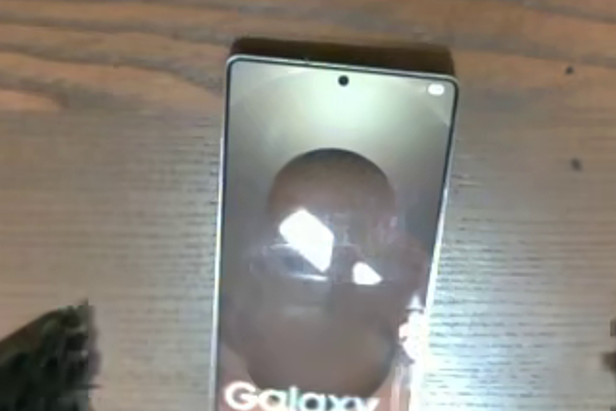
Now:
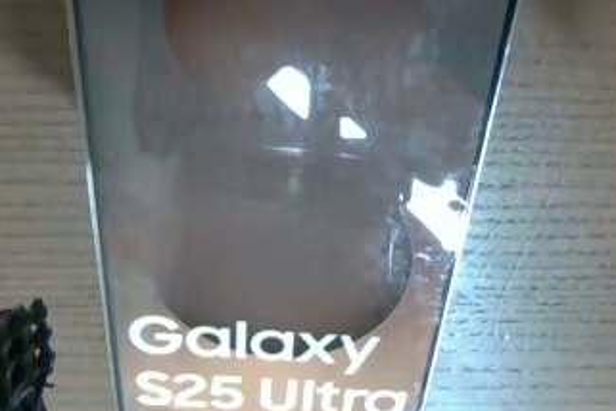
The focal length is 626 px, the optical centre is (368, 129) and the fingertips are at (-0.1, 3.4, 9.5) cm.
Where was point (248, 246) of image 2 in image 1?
[303, 335]
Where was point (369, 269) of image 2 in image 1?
[370, 353]
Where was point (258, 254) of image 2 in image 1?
[308, 339]
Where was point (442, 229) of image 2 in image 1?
[412, 328]
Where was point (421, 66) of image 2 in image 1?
[396, 233]
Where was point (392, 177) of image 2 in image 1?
[383, 294]
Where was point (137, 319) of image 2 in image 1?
[231, 385]
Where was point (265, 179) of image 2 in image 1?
[312, 295]
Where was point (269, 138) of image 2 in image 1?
[316, 272]
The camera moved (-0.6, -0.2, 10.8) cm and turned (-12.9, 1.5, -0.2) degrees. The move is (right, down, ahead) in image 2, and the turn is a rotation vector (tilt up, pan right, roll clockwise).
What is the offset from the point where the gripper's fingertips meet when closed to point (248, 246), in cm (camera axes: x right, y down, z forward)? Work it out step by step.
Match in image 1: (303, 335)
Lens distortion: small
Corrected for the turn = (303, 335) rotated by (12.9, -1.5, 0.2) degrees = (289, 187)
Parallax in y = 187 - 246 = -59 px
Pixels from centre = 187 - 129 = 58 px
Depth = (focal length * move down - pixels from centre * move ahead) / parallax = (626 * (-0.2) - 58 * 10.8) / (-59) = (-125.2 - 626.4) / (-59) = -751.6 / (-59) = 12.7 cm
Right of the camera = (x - centre x) * depth / focal length = (248 - 368) * 12.7 / 626 = -2.4 cm
Down from the camera = (y - centre y) * depth / focal length = (246 - 129) * 12.7 / 626 = 2.4 cm
From the fingertips = (right, down, depth) - fingertips = (-2.4, 2.4, 12.7) - (-0.1, 3.4, 9.5) = (-2.3, -1.0, 3.2) cm
Would the fingertips close on that exact spot? no
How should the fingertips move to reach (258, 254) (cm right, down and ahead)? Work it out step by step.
Match in image 1: (308, 339)
Lens distortion: small
Corrected for the turn = (308, 339) rotated by (12.9, -1.5, 0.2) degrees = (294, 191)
Parallax in y = 191 - 254 = -63 px
Pixels from centre = 191 - 129 = 62 px
Depth = (focal length * move down - pixels from centre * move ahead) / parallax = (626 * (-0.2) - 62 * 10.8) / (-63) = (-125.2 - 669.6) / (-63) = -794.8 / (-63) = 12.6 cm
Right of the camera = (x - centre x) * depth / focal length = (258 - 368) * 12.6 / 626 = -2.2 cm
Down from the camera = (y - centre y) * depth / focal length = (254 - 129) * 12.6 / 626 = 2.5 cm
From the fingertips = (right, down, depth) - fingertips = (-2.2, 2.5, 12.6) - (-0.1, 3.4, 9.5) = (-2.1, -0.9, 3.1) cm
Would the fingertips close on that exact spot? no
